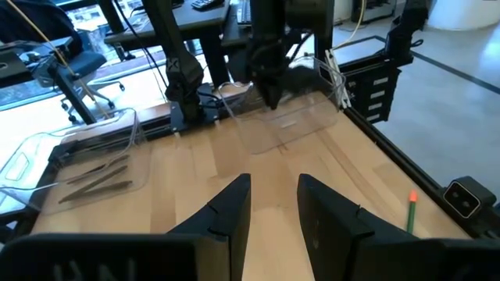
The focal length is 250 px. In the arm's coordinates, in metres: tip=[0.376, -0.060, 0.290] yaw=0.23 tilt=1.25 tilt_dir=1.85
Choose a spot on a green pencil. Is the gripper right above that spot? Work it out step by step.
Green pencil: at (414, 192)
Spot straight below the gripper: below the picture
Offset right in the picture ≈ 0.220 m
Offset up in the picture ≈ 0.207 m
Picture right, in the arm's axes = (cos(yaw), sin(yaw)) = (cos(0.23), sin(0.23)) = (0.974, 0.228)
Picture up, in the arm's axes = (-sin(yaw), cos(yaw)) = (-0.228, 0.974)
Move = offset right × picture right + offset up × picture up = 0.220 × (0.974, 0.228) + 0.207 × (-0.228, 0.974) = (0.167, 0.252) m
New position = tip + move = (0.376, -0.060) + (0.167, 0.252) = (0.543, 0.192) m
Length of the move = √(0.167² + 0.252²) = 0.302 m
Lined up (within 0.02 m)? 0.302 ≥ 0.02, so no
